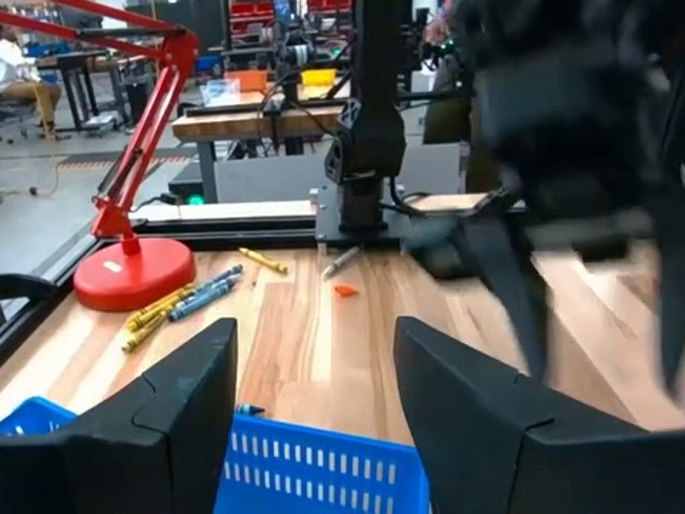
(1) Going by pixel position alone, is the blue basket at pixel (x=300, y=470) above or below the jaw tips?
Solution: In the photo, the blue basket at pixel (x=300, y=470) is below the jaw tips.
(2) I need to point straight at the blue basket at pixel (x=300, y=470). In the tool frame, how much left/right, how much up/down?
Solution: The in-plane displacement from the gripper axis to the blue basket at pixel (x=300, y=470) amounts to 0.2 in to the right and 6.5 in down.
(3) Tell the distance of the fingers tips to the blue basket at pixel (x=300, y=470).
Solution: About 8.2 in from the blue basket at pixel (x=300, y=470).
